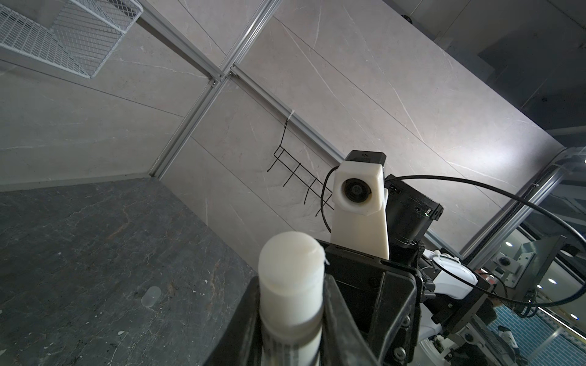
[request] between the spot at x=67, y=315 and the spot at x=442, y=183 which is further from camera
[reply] the spot at x=442, y=183
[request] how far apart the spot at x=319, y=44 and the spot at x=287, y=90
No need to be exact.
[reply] about 180mm
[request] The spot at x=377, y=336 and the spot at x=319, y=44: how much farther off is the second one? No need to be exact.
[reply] about 592mm
